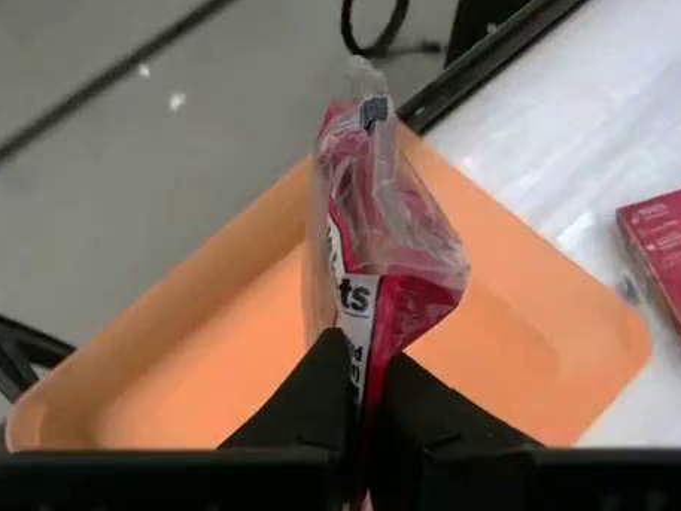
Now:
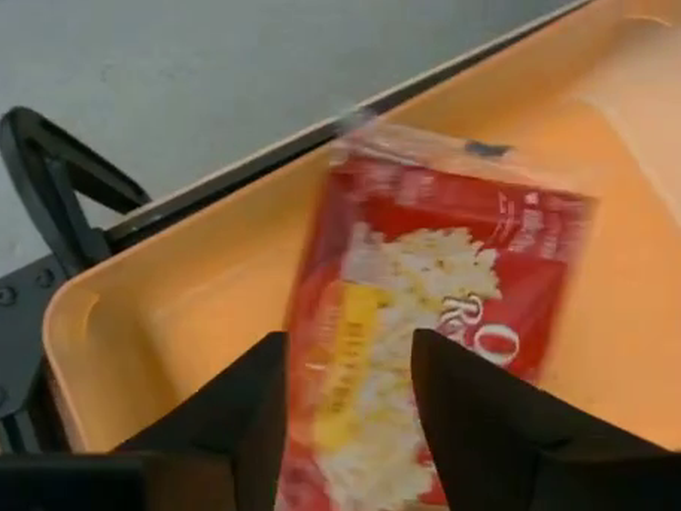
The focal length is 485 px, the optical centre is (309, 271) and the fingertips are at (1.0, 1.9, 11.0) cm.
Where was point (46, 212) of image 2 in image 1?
[7, 377]
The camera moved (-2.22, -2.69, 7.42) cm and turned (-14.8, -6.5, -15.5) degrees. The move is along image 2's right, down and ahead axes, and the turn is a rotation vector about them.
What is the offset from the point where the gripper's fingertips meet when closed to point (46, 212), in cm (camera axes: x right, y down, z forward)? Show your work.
In image 1: (7, 377)
Lens distortion: small, but the shift is too small to rely on once the turn is undone
Depth: about 20.1 cm
Right of the camera = (x - centre x) * depth / focal length = (46 - 309) * 20.1 / 485 = -10.9 cm
Down from the camera = (y - centre y) * depth / focal length = (212 - 271) * 20.1 / 485 = -2.4 cm
Offset = (right, down, depth) - fingertips = (-10.9, -2.4, 20.1) - (1.0, 1.9, 11.0) = (-11.9, -4.3, 9.1) cm
Is that point where the fingertips would close? no
